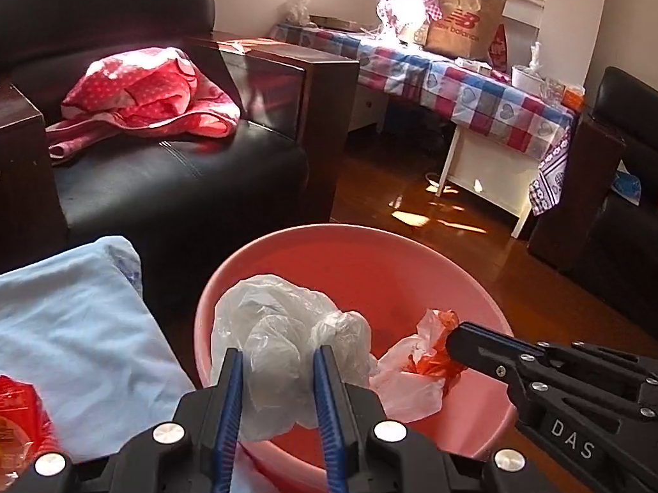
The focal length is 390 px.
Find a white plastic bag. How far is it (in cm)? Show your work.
Position in the image: (278, 322)
Edges: (273, 275), (311, 427)
Span in the image = sqrt((311 - 273)^2 + (427 - 275)^2) = 157 px
Physical span: about 5.7 cm
Depth = focal length * physical span / span in the image = 390 * 5.7 / 157 = 14.2 cm
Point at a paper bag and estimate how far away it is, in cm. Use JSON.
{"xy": [473, 13], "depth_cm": 127.9}
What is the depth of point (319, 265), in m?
0.343
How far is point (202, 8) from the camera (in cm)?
102.1
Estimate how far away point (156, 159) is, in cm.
74.0
